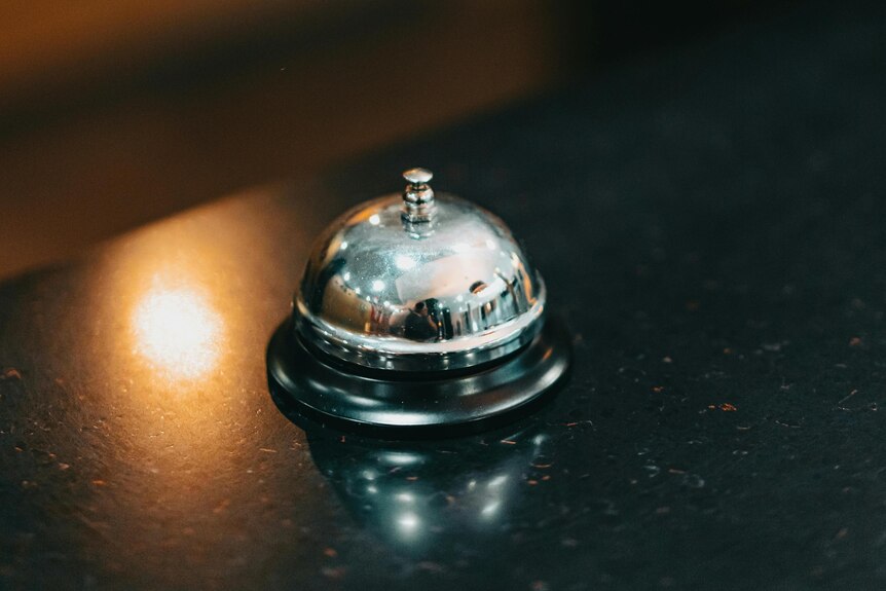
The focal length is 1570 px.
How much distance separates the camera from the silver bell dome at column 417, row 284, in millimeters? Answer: roughly 425 mm
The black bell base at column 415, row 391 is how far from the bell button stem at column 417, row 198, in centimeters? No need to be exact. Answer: roughly 5 cm
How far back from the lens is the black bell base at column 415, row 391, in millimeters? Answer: roughly 431 mm
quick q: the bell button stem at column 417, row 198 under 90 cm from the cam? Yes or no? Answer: yes
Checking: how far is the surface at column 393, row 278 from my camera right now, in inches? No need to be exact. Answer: roughly 17 in
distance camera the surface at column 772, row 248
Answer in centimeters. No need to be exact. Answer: roughly 55 cm
